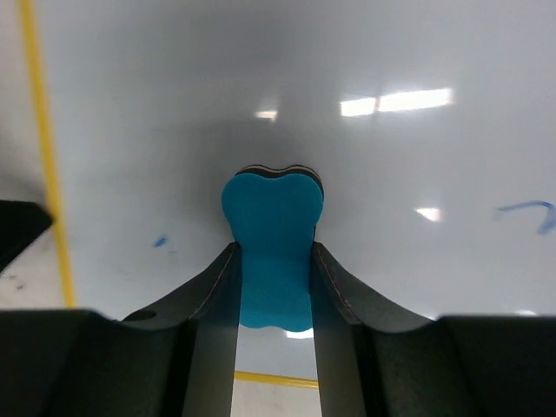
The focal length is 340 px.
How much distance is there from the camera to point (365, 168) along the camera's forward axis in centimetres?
15.3

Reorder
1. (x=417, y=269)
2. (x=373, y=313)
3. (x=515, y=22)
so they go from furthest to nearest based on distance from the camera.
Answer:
(x=417, y=269), (x=515, y=22), (x=373, y=313)

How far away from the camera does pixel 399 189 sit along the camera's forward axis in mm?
156

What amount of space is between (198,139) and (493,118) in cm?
12.8

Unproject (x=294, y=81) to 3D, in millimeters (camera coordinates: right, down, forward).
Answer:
(7, -55, 143)

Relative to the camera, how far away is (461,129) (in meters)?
0.147

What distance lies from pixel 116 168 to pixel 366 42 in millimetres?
122

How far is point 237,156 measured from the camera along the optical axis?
153 millimetres

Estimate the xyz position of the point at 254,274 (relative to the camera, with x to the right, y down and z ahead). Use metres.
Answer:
(-0.010, 0.027, 0.152)

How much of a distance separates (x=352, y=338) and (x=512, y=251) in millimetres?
140

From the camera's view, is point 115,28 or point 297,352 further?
point 297,352

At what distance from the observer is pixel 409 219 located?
0.160 m

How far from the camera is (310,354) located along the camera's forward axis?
0.605ft

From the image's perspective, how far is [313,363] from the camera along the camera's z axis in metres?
0.187

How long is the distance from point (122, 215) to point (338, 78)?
0.117 meters

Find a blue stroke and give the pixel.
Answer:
(545, 205)

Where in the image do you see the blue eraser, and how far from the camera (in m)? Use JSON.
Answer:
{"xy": [272, 217], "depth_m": 0.142}

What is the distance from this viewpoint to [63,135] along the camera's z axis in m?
0.154

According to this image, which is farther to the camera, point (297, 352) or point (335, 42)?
point (297, 352)
